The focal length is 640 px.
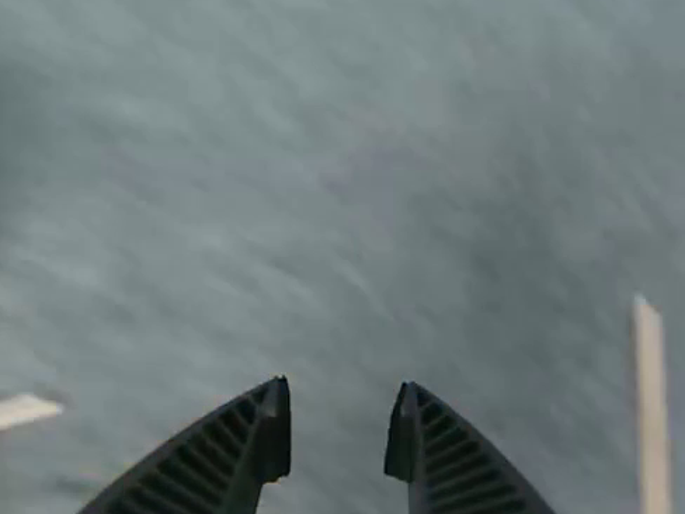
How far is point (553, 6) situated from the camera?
0.331m

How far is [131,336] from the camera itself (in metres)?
0.300

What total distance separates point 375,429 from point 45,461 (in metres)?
0.154

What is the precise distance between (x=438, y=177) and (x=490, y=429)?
121mm

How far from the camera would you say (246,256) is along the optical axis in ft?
1.006

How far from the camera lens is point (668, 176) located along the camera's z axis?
315mm

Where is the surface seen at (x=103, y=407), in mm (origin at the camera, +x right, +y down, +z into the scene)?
(-112, 71, 294)

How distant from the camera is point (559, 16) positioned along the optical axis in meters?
0.330

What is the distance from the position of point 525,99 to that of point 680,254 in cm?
10.4

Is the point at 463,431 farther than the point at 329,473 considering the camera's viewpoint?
No

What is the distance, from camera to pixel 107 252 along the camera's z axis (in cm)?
31.0

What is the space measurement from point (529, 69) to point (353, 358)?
16.8 centimetres

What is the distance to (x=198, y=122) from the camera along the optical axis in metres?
0.322

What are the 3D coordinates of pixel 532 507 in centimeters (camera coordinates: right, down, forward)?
(2.7, 3.5, 9.0)

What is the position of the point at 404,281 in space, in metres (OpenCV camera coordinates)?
(0.030, 0.012, 0.305)

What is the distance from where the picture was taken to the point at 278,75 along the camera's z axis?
1.070 feet

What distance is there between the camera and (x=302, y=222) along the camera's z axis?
310 millimetres

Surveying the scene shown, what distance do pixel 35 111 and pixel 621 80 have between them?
294 millimetres

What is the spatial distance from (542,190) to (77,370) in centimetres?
23.9
